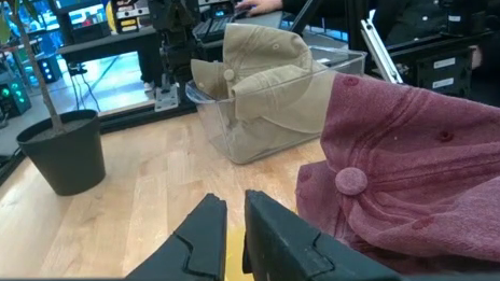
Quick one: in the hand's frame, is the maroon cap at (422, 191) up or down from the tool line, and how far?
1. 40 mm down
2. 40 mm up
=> 1.
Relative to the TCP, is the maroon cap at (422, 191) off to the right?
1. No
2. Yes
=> 2.
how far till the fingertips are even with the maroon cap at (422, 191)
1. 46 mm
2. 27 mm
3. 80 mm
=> 3.
